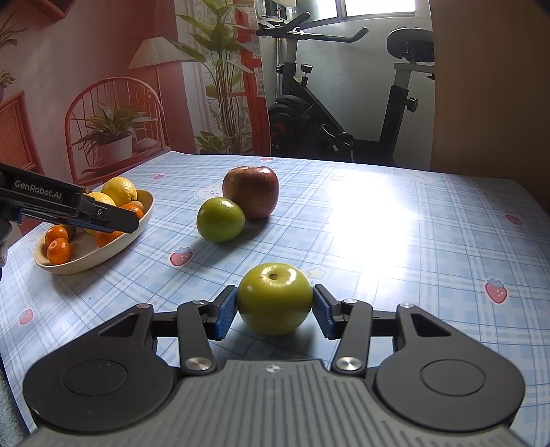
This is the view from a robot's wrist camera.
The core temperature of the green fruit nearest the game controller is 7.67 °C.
Operator: Can you tell how far the dark red apple at (x=251, y=192) is from the camera?
Robot: 26.7cm
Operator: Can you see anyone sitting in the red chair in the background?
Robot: No, the chair has no one in it.
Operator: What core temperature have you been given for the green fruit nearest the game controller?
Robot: 7.67 °C
Operator: I need the depth offset of the smaller green round fruit at (x=220, y=220) relative to the spot at pixel (x=245, y=305), please.
Robot: 12.2cm
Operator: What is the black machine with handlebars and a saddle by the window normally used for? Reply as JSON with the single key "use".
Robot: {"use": "indoor cycling exercise"}
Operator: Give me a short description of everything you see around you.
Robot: I see a table covered with a pale striped cloth, with fruit on it, a shallow bowl holding more fruit, and a black game controller in front. Behind the table are a red chair with a potted plant, a lamp, a tall leafy plant and an exercise bike near a window.
